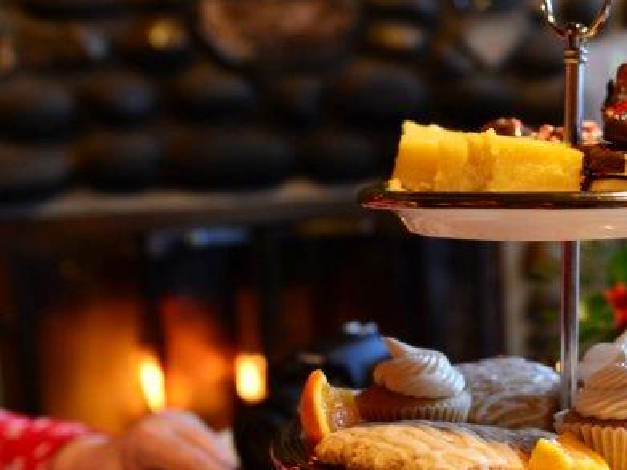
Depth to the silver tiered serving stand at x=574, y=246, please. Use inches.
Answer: 31.5in
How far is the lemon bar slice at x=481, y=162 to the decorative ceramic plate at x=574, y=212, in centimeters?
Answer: 5.1cm
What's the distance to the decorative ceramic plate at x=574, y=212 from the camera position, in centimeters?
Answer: 69.8cm
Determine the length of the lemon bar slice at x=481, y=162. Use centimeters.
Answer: 7.0cm
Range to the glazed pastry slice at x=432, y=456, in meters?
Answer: 0.706m
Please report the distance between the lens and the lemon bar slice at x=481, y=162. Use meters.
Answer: 0.729m
